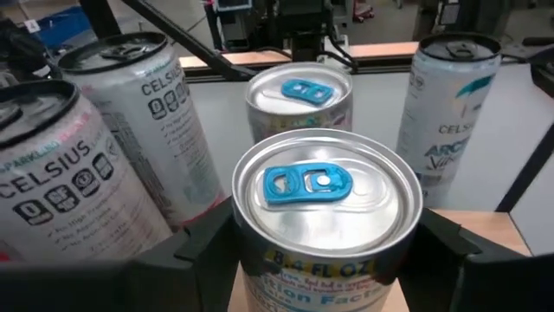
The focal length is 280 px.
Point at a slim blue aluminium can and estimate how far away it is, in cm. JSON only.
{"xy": [456, 57], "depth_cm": 19.5}
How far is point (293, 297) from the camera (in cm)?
7.7
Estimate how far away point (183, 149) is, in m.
0.165
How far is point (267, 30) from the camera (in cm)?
270.1
